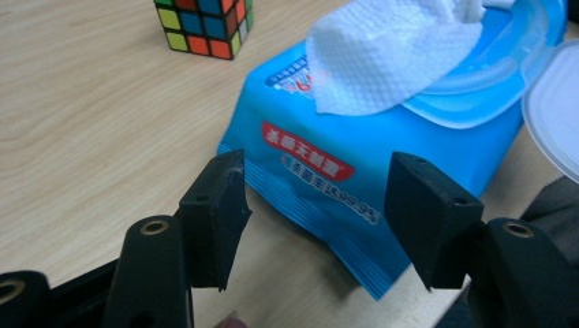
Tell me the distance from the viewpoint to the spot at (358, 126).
12.8 centimeters
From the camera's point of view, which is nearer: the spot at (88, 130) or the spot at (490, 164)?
The spot at (490, 164)
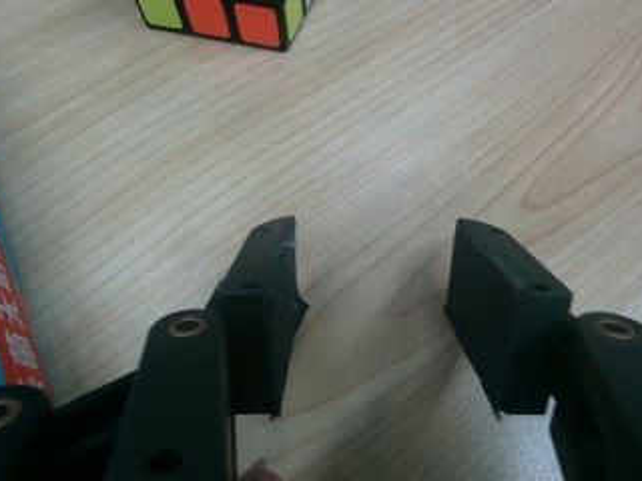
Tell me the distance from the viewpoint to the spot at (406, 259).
11.5 centimeters
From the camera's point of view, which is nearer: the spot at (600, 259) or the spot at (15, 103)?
The spot at (600, 259)
